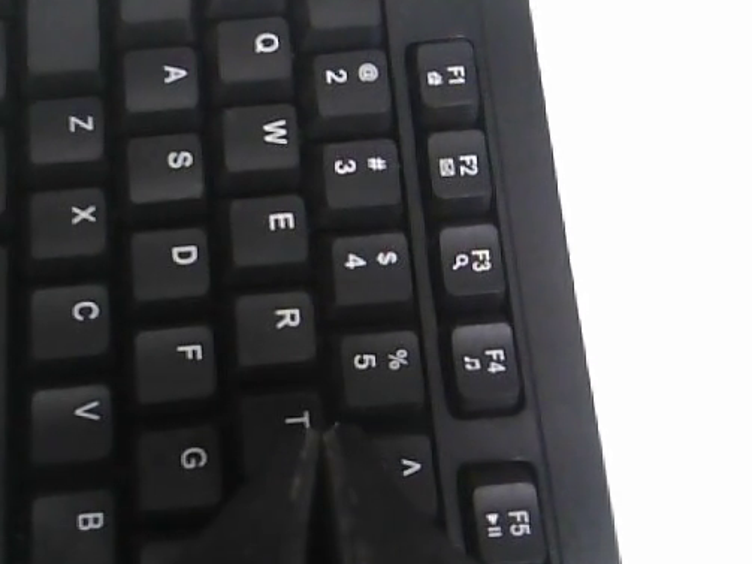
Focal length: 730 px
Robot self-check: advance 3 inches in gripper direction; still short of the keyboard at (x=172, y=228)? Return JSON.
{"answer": false}

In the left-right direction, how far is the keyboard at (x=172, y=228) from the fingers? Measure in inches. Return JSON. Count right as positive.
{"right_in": -1}

